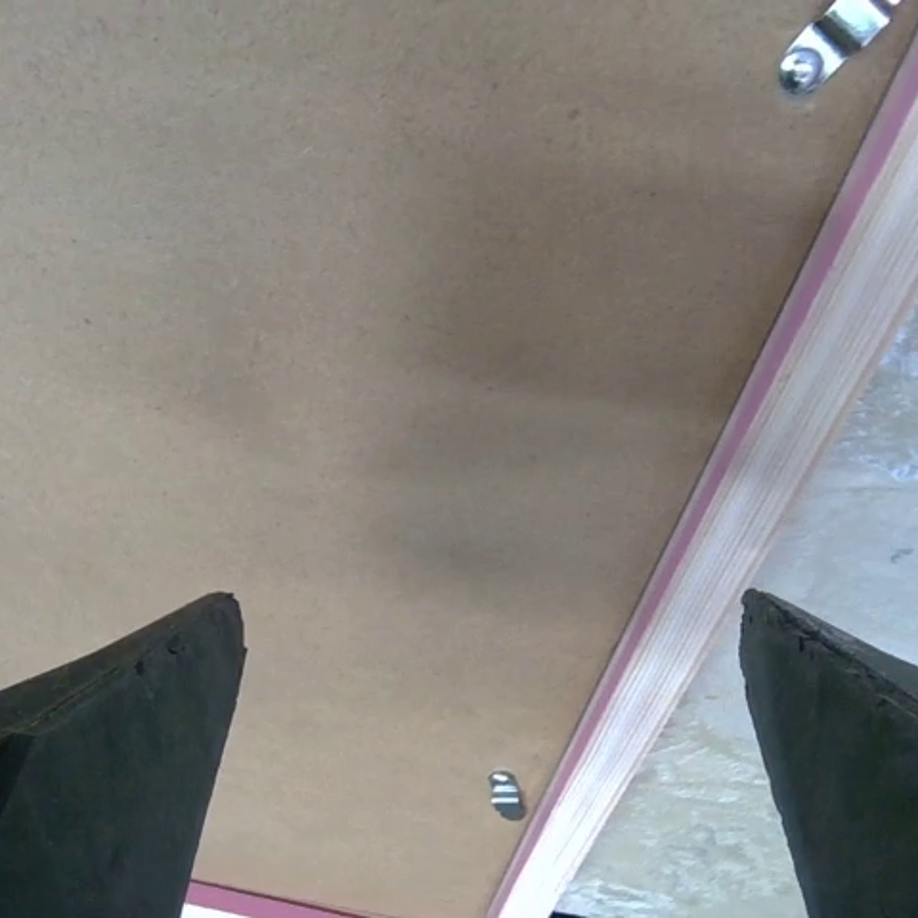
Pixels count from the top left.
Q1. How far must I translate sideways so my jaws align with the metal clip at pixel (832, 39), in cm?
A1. Probably 5.3 cm right.

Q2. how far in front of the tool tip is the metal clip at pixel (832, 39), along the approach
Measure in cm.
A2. Something like 5.3 cm.

